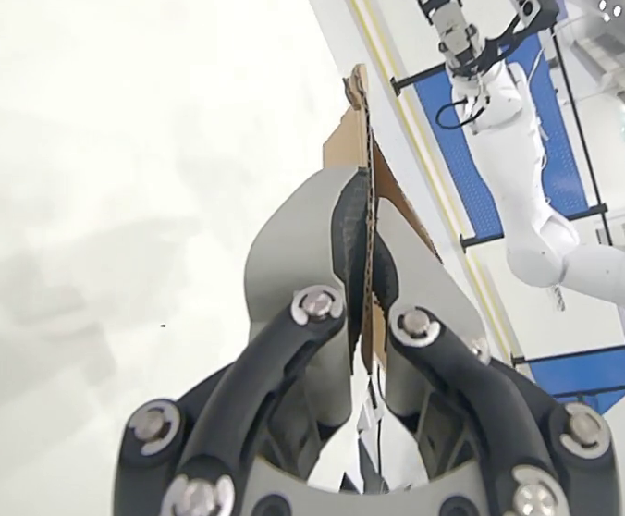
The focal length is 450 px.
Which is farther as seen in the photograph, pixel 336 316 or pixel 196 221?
pixel 196 221

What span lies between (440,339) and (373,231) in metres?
0.039

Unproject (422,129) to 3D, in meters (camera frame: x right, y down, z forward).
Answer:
(0.854, -1.002, 3.337)

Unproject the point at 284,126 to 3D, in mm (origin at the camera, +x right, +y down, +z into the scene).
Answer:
(-39, -180, 600)

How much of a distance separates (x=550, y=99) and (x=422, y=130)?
0.967m

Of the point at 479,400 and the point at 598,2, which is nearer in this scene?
the point at 479,400

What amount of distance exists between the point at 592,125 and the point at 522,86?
240.41 inches

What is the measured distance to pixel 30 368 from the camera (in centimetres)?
28.2

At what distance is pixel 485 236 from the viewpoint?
3631 millimetres

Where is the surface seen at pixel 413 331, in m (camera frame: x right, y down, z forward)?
(0.020, 0.014, 0.087)

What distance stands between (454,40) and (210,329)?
446 millimetres

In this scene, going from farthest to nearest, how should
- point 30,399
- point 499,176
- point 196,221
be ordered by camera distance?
point 499,176, point 196,221, point 30,399

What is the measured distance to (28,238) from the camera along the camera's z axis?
0.292 metres

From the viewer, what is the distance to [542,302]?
3.775 metres

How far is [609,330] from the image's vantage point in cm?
363.8

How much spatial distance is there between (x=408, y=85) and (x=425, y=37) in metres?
0.383

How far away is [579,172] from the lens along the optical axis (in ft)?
10.223

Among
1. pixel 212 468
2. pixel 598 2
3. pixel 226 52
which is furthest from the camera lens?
pixel 598 2

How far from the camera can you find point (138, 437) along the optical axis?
0.254 feet

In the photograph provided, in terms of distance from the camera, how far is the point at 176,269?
1.301 feet

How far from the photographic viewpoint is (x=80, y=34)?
0.352 meters

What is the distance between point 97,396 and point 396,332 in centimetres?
28.6
